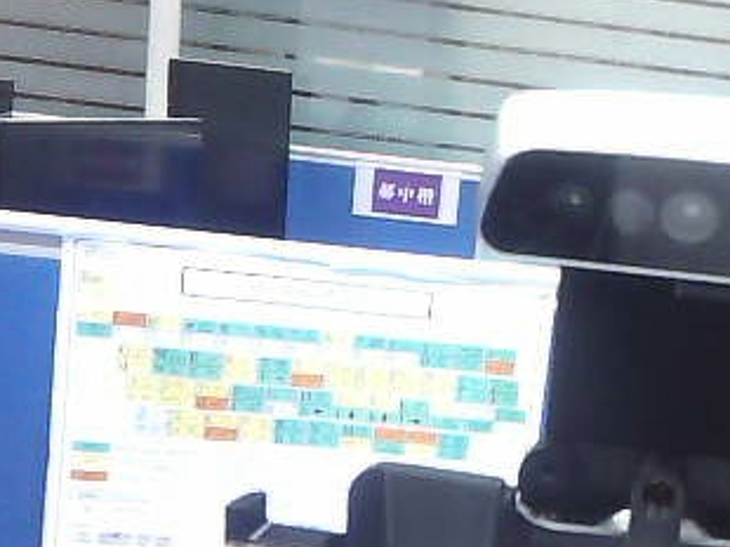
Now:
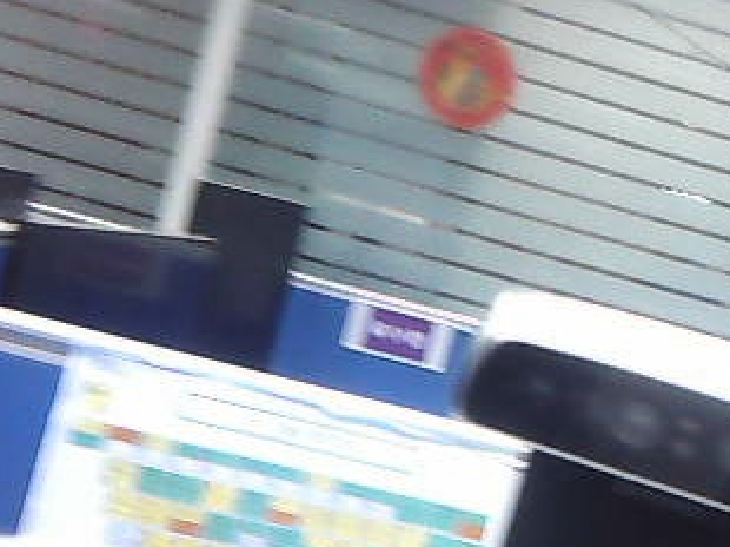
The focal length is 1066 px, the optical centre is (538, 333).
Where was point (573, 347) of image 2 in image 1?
moved
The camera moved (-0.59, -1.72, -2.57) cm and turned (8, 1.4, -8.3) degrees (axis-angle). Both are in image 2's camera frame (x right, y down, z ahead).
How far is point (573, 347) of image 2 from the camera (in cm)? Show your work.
In image 1: it moved, so can't triangulate
Depth ≈ 20.2 cm
